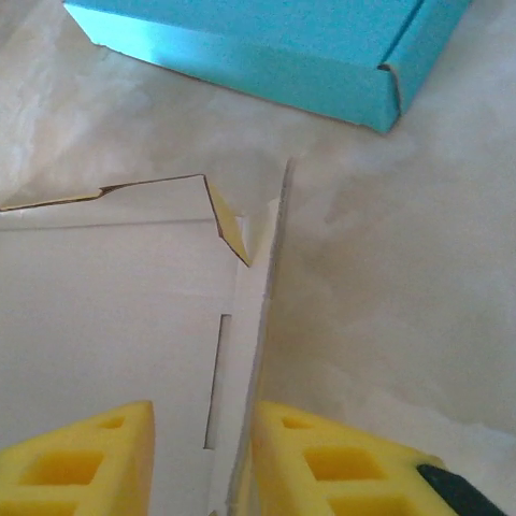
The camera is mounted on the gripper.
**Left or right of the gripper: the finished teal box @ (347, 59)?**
right

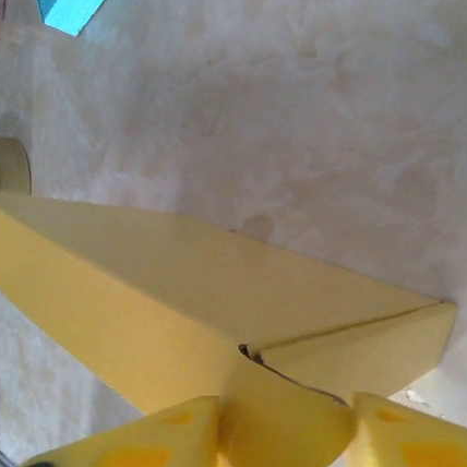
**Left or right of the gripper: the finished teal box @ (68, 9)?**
left

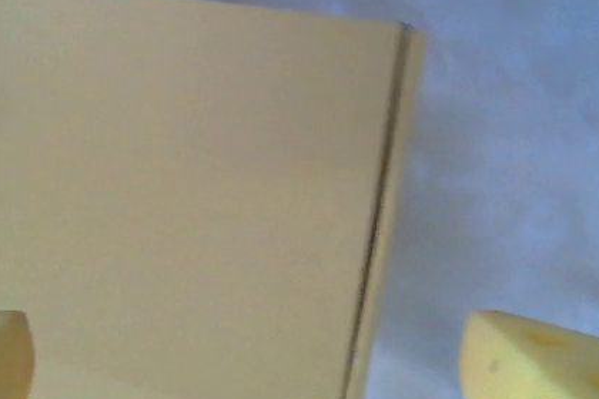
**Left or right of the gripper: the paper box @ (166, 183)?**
left

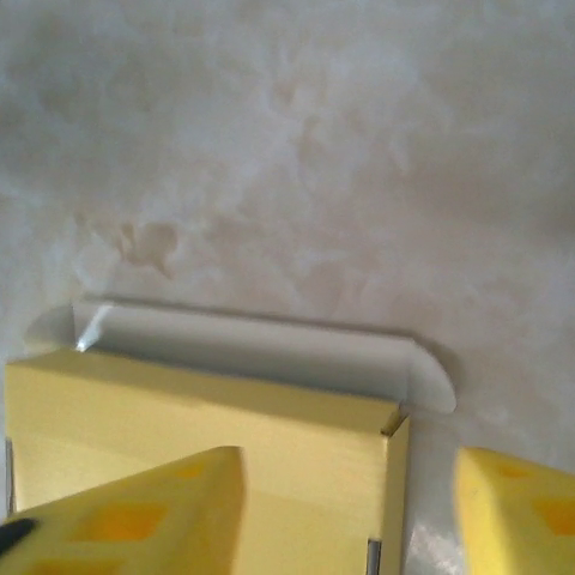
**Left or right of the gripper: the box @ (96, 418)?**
left

